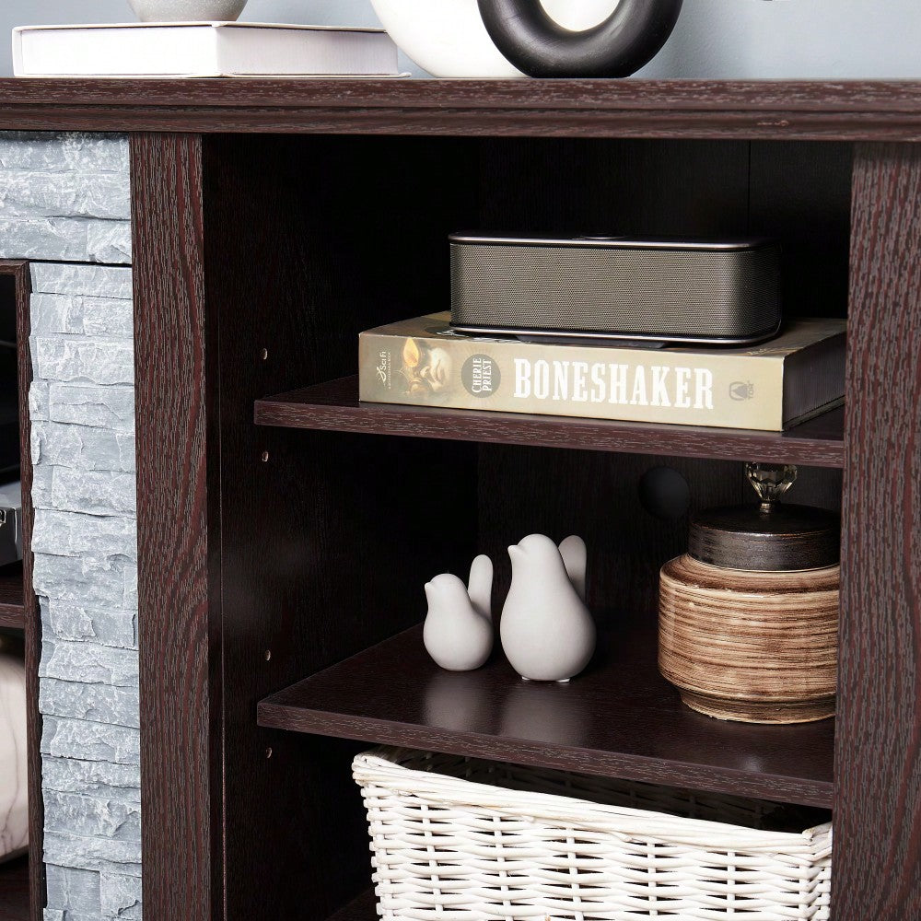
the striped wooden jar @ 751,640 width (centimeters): 9.2
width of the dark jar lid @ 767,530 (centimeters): 7.5
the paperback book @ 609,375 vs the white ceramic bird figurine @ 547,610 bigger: paperback book
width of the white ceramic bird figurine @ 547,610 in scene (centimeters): 4.5
